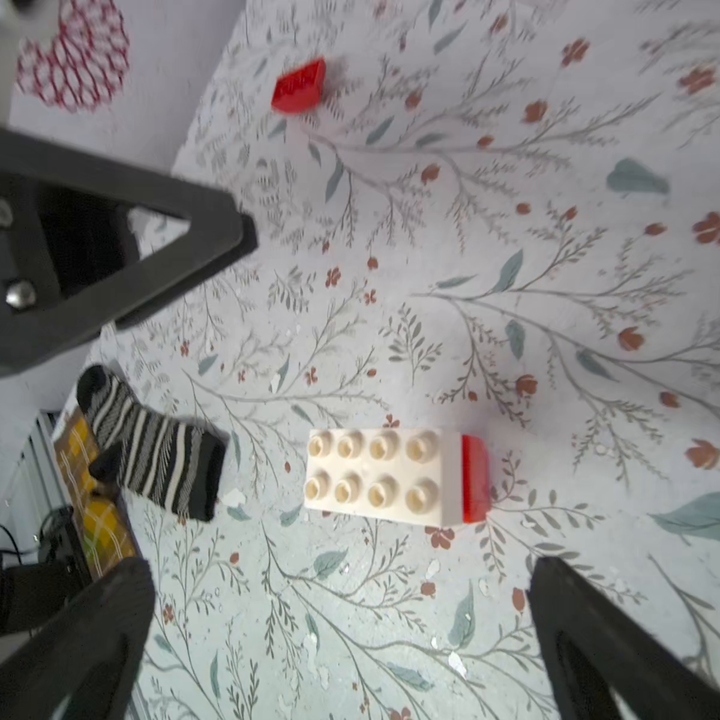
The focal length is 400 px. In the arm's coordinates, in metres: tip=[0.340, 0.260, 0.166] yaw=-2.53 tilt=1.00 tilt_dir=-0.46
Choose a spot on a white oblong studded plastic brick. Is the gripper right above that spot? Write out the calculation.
White oblong studded plastic brick: pixel (383, 491)
Spot straight below the gripper: (517, 548)
Error right in the image ≈ -0.018 m
Error up in the image ≈ 0.022 m
Image right, in the arm's axes = (cos(yaw), sin(yaw)) = (cos(-2.53), sin(-2.53)) = (-0.819, -0.574)
Image up, in the arm's axes = (-sin(yaw), cos(yaw)) = (0.574, -0.819)
Move = error right × image right + error up × image up = -0.018 × (-0.819, -0.574) + 0.022 × (0.574, -0.819) = (0.027, -0.008) m
Target = tip + move = (0.340, 0.260) + (0.027, -0.008) = (0.367, 0.252) m
Distance to move = √(0.027² + (-0.008)²) = 0.028 m
Lined up (within 0.02 m)? 0.028 ≥ 0.02, so no
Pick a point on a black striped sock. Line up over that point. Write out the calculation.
Black striped sock: pixel (159, 456)
Spot straight below the gripper: (517, 548)
Error right in the image ≈ -0.336 m
Error up in the image ≈ 0.066 m
Image right, in the arm's axes = (cos(yaw), sin(yaw)) = (cos(-2.53), sin(-2.53)) = (-0.819, -0.574)
Image up, in the arm's axes = (-sin(yaw), cos(yaw)) = (0.574, -0.819)
Move = error right × image right + error up × image up = -0.336 × (-0.819, -0.574) + 0.066 × (0.574, -0.819) = (0.313, 0.139) m
Target = tip + move = (0.340, 0.260) + (0.313, 0.139) = (0.653, 0.399) m
Distance to move = √(0.313² + 0.139²) = 0.342 m
Lined up already (within 0.02 m)? 0.342 ≥ 0.02, so no
